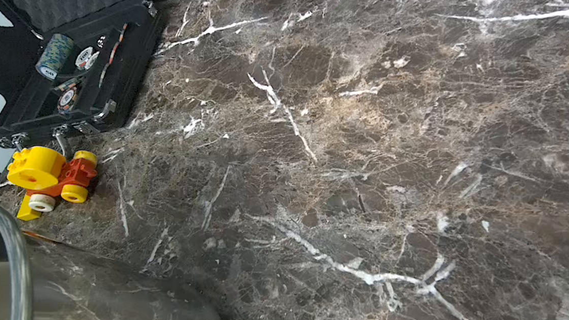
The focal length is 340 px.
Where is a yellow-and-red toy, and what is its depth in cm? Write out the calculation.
Location: (41, 171)
Opposite edges: (19, 186), (95, 166)
Apparent size = sqrt((95 - 19)^2 + (186 - 166)^2) = 79 px
Actual size: about 9.5 cm
Depth = focal length * actual size / apparent size = 340 * 9.5 / 79 = 40.9 cm
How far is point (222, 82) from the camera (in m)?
0.439
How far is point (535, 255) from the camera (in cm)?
23.2
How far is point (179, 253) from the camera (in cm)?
35.2
